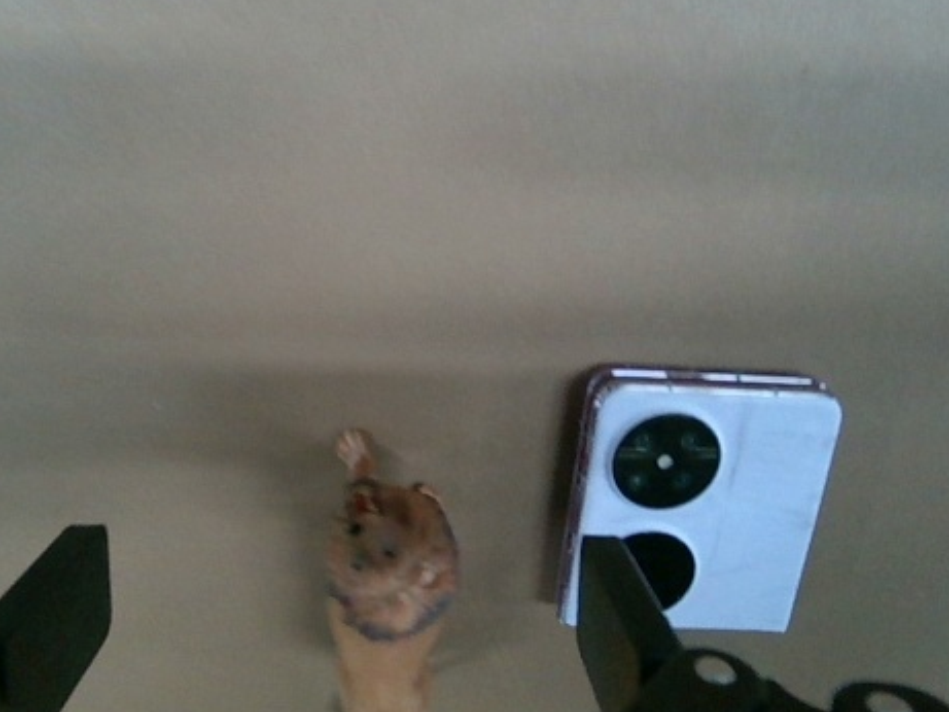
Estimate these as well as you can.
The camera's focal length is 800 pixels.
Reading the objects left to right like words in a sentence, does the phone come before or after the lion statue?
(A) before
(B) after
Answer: B
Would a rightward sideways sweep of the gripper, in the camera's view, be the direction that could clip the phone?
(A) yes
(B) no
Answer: A
